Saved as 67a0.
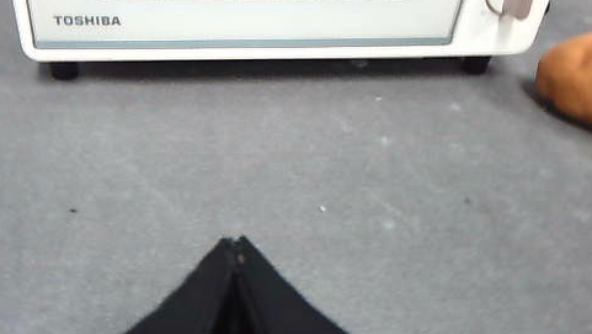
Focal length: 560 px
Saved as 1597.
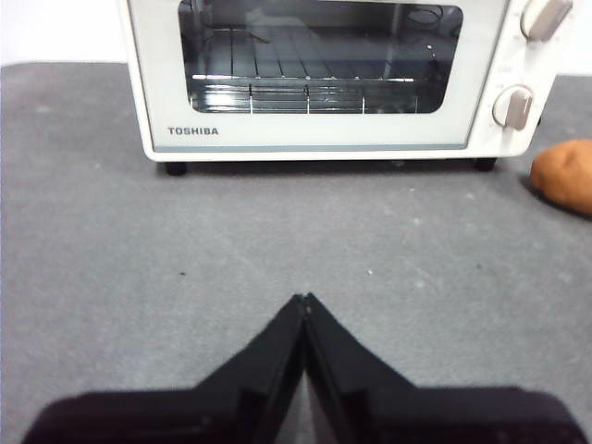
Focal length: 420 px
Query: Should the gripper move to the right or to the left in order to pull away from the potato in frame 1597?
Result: left
